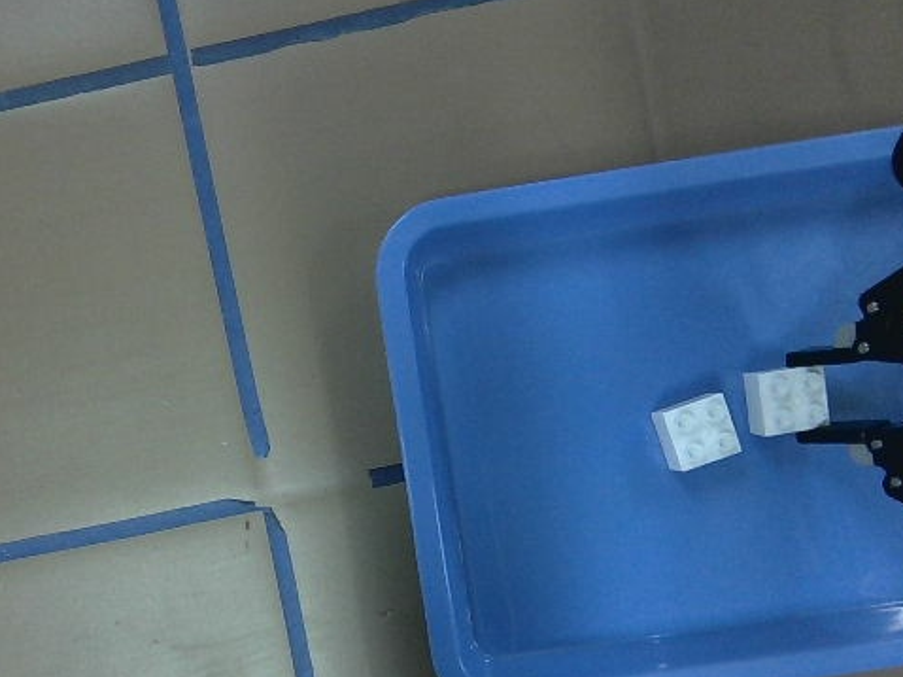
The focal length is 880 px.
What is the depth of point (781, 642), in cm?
45.5
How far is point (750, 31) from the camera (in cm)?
45.6
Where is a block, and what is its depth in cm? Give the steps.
Location: (694, 428)
Edge pixels: (662, 443), (732, 420)
Span in pixels = sqrt((732 - 662)^2 + (443 - 420)^2) = 74 px
Real span: about 3.6 cm
Depth = focal length * real span / span in pixels = 880 * 3.6 / 74 = 42.8 cm
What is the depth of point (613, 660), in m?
0.462
